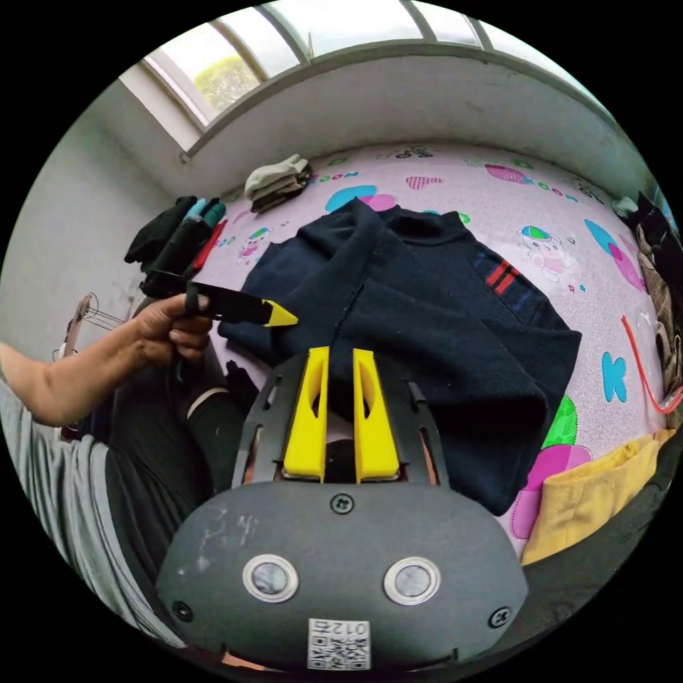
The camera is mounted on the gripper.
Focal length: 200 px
The image puts the surface at (417, 197) at a depth of 16 in.
For the surface at (270, 259) versus the surface at (215, 362), the deeper object is the surface at (270, 259).
The surface at (501, 250) and the surface at (334, 227) sit about 14 in from each other.
